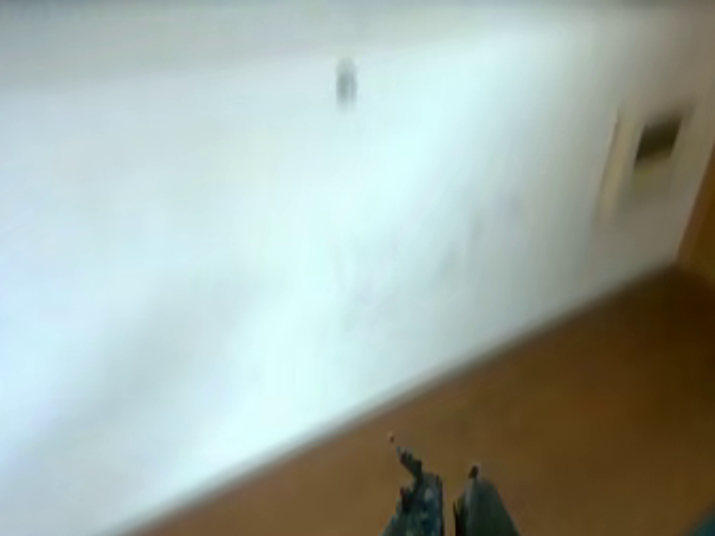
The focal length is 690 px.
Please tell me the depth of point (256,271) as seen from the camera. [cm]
about 51.3 centimeters
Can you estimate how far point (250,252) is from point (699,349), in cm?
about 55.4 centimeters
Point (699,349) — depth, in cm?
about 76.6 centimeters
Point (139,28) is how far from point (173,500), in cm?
about 36.6 centimeters
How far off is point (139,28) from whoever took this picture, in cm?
about 40.3 centimeters
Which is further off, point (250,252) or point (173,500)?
point (173,500)
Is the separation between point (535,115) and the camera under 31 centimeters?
no
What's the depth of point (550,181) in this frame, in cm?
about 66.3 centimeters
